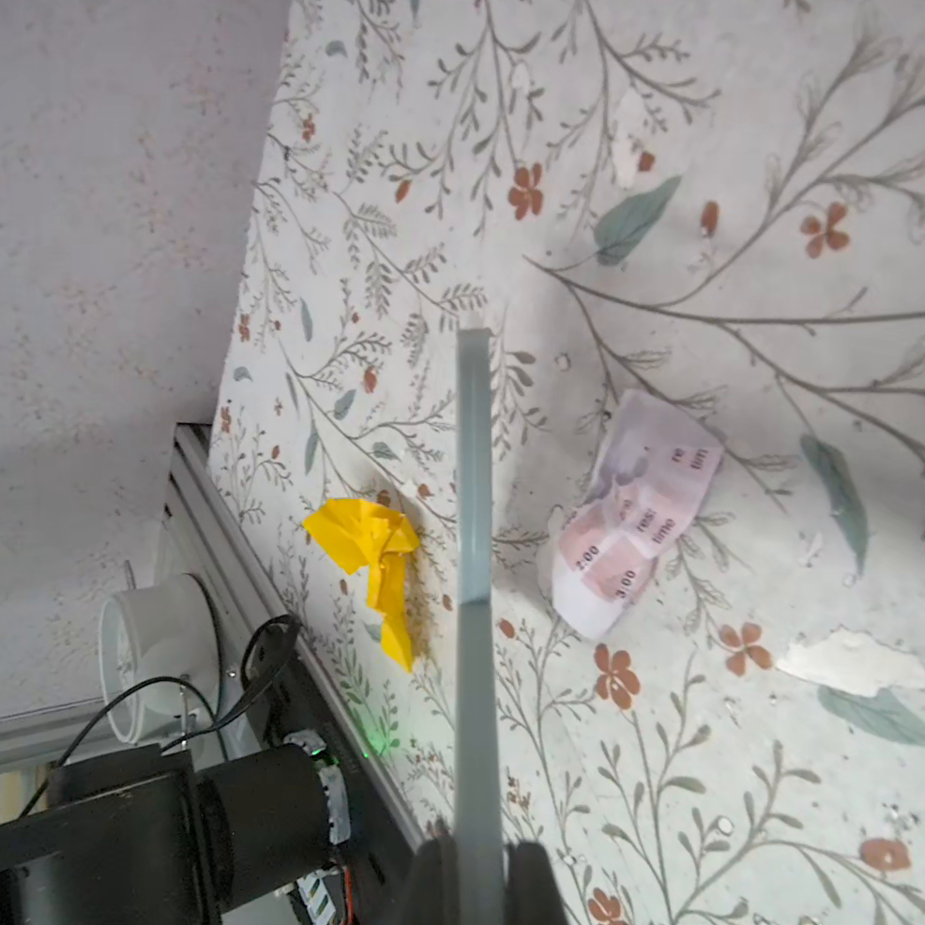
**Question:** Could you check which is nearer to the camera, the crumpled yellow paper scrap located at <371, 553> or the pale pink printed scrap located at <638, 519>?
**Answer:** The pale pink printed scrap

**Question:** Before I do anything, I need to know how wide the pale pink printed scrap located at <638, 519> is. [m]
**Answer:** 0.030 metres

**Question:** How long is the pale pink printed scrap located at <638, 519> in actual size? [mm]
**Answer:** 73 millimetres

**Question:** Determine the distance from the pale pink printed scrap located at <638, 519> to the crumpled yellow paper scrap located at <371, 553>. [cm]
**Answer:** 14.0 centimetres

